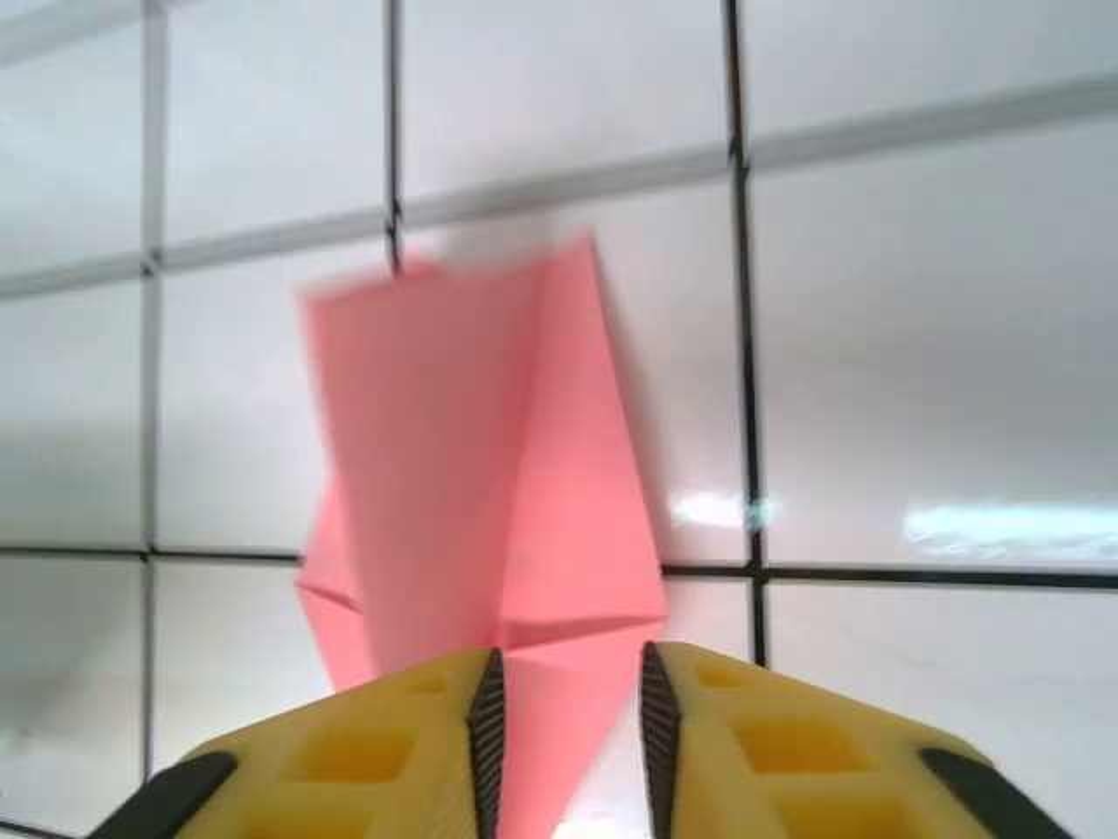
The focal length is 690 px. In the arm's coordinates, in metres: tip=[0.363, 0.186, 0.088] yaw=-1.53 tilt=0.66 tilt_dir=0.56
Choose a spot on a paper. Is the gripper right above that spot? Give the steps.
Paper: pixel (483, 520)
Where the gripper would land: (691, 595)
Offset right in the image ≈ -0.047 m
Offset up in the image ≈ 0.019 m
Image right, in the arm's axes = (cos(yaw), sin(yaw)) = (cos(-1.53), sin(-1.53)) = (0.041, -0.999)
Image up, in the arm's axes = (-sin(yaw), cos(yaw)) = (0.999, 0.041)
Move = offset right × image right + offset up × image up = -0.047 × (0.041, -0.999) + 0.019 × (0.999, 0.041) = (0.017, 0.048) m
Target = tip + move = (0.363, 0.186) + (0.017, 0.048) = (0.380, 0.234) m
Distance to move = √(0.017² + 0.048²) = 0.051 m
Lined up (within 0.02 m)? 0.051 ≥ 0.02, so no
